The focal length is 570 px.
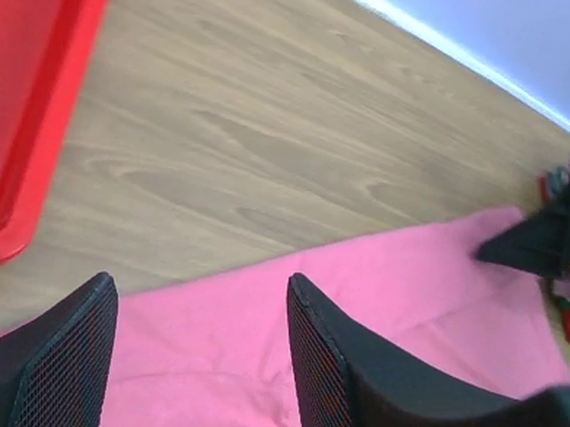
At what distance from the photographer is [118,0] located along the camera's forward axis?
446mm

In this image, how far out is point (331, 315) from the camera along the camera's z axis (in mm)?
114

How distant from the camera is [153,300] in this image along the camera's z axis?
370 millimetres

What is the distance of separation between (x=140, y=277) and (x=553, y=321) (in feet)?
1.617

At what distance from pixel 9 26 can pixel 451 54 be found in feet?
1.773

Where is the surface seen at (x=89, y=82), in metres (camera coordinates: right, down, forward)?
(-0.142, -0.096, 0.404)

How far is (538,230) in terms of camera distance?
1.806ft

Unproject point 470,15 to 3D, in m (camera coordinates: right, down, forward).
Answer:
(0.221, -0.239, 0.712)

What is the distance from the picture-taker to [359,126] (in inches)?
22.62

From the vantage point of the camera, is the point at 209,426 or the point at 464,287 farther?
the point at 464,287

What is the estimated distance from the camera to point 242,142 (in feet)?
1.555

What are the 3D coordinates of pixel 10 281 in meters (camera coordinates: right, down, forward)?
(-0.163, 0.041, 0.325)

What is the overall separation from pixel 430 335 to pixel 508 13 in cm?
41.1

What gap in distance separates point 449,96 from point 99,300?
64.1 cm

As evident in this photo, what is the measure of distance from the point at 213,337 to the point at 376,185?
24.2 cm

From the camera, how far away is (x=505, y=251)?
22.41 inches

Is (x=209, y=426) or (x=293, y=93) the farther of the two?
(x=293, y=93)

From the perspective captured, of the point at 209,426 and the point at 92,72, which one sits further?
the point at 92,72

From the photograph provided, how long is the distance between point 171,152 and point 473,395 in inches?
14.77

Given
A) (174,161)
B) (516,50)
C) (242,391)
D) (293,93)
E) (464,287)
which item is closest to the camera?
(242,391)

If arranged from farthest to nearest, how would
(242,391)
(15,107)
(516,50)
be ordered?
1. (516,50)
2. (242,391)
3. (15,107)

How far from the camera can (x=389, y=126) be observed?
60.5 centimetres

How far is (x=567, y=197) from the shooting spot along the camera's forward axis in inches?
20.84
